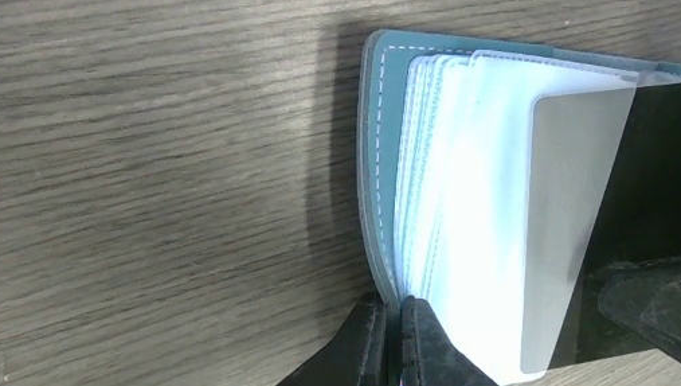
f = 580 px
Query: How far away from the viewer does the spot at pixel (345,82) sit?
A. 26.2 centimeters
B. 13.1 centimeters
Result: B. 13.1 centimeters
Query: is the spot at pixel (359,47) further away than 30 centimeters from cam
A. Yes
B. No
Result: B. No
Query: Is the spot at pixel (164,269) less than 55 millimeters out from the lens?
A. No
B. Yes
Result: A. No
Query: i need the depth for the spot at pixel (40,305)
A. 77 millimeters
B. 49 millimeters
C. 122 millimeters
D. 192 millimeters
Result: C. 122 millimeters
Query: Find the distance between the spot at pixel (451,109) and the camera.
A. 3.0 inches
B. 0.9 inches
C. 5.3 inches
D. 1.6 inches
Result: C. 5.3 inches
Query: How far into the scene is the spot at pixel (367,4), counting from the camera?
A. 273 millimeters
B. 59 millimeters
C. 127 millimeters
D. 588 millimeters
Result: C. 127 millimeters
